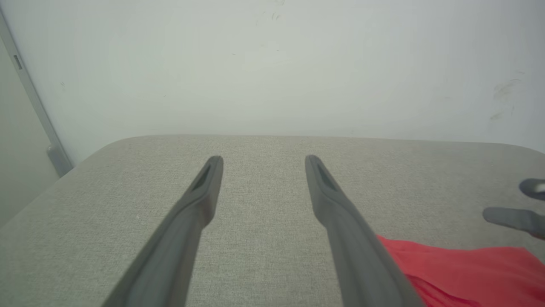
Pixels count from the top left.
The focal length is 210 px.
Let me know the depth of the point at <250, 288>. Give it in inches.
8 in
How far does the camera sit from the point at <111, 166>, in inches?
15 in
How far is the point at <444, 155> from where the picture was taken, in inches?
17 in
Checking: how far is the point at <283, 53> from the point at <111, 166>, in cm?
47 cm
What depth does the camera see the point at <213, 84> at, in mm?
603 mm
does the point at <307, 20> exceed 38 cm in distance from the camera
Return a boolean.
True
